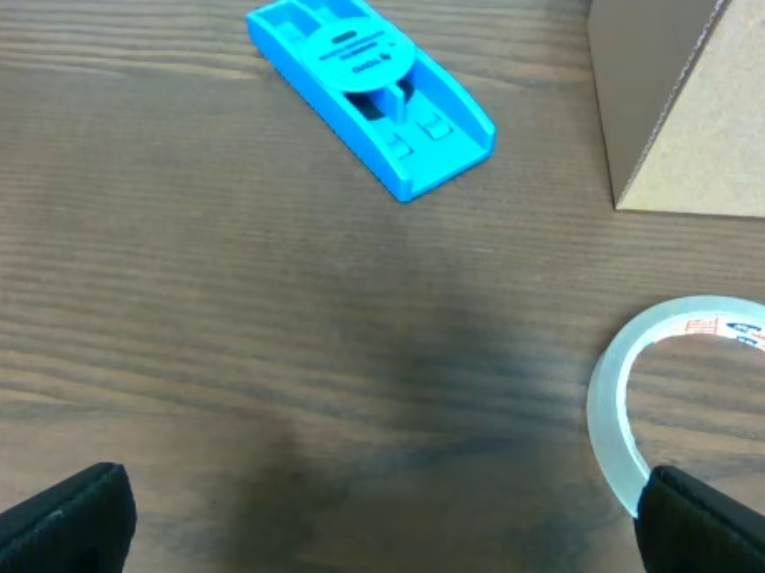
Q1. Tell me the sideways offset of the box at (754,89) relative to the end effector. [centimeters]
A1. 12.0 centimetres to the right

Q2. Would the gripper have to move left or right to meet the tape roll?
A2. right

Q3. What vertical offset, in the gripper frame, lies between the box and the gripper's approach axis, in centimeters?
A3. 5.8 centimetres up

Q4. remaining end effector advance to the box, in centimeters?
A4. 11.5 centimetres

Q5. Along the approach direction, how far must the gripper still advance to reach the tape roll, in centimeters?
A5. 10.3 centimetres

